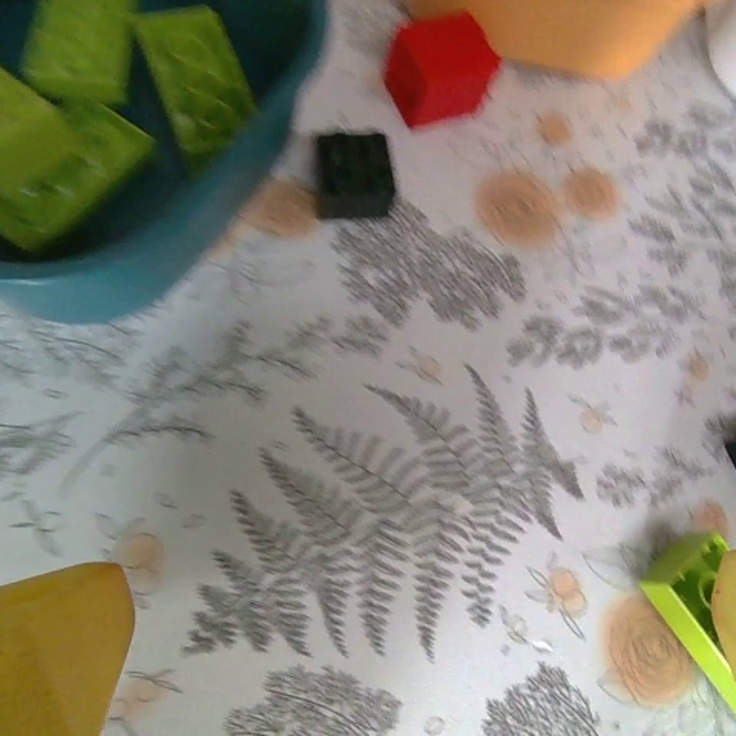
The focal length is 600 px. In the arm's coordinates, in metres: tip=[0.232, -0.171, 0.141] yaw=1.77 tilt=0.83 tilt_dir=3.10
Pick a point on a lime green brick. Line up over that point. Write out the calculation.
Lime green brick: at (45, 210)
Where the gripper would land: (331, 586)
Gap right in the image ~ -0.108 m
Gap up in the image ~ 0.127 m
Image right, in the arm's axes = (cos(yaw), sin(yaw)) = (cos(1.77), sin(1.77)) = (-0.198, 0.980)
Image up, in the arm's axes = (-sin(yaw), cos(yaw)) = (-0.980, -0.198)
Move = gap right * image right + gap up * image up = -0.108 * (-0.198, 0.980) + 0.127 * (-0.980, -0.198) = (-0.103, -0.131) m
New position = tip + move = (0.232, -0.171) + (-0.103, -0.131) = (0.129, -0.302) m
Distance to move = sqrt((-0.103)**2 + (-0.131)**2) = 0.167 m
Lined up before the move (within 0.02 m)? 0.167 >= 0.02, so no
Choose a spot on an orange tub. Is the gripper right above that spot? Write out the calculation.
Orange tub: at (604, 39)
Where the gripper would land: (331, 586)
Gap right in the image ~ 0.116 m
Gap up in the image ~ 0.239 m
Image right, in the arm's axes = (cos(yaw), sin(yaw)) = (cos(1.77), sin(1.77)) = (-0.198, 0.980)
Image up, in the arm's axes = (-sin(yaw), cos(yaw)) = (-0.980, -0.198)
Move = gap right * image right + gap up * image up = 0.116 * (-0.198, 0.980) + 0.239 * (-0.980, -0.198) = (-0.257, 0.066) m
New position = tip + move = (0.232, -0.171) + (-0.257, 0.066) = (-0.025, -0.105) m
Distance to move = sqrt((-0.257)**2 + 0.066**2) = 0.265 m
Lined up (within 0.02 m)? 0.265 >= 0.02, so no
